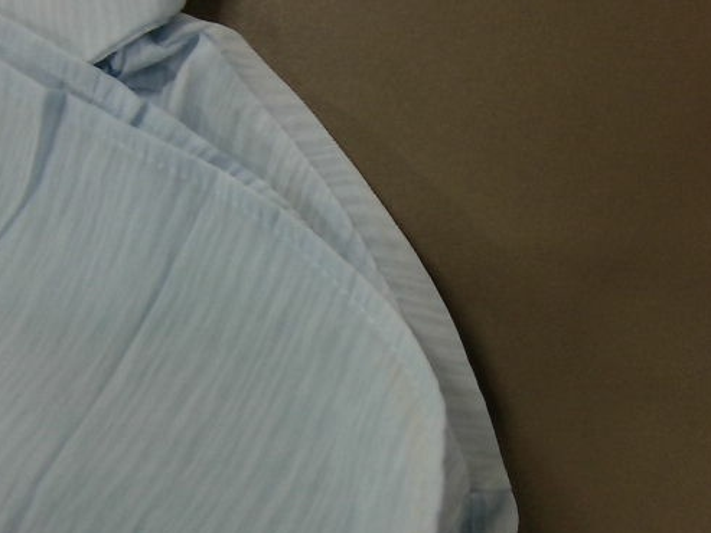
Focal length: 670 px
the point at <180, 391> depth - 19.4 centimeters
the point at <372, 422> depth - 18.0 centimeters
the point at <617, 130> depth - 18.0 centimeters
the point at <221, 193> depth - 19.3 centimeters
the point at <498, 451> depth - 18.0 centimeters
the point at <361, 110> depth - 19.1 centimeters
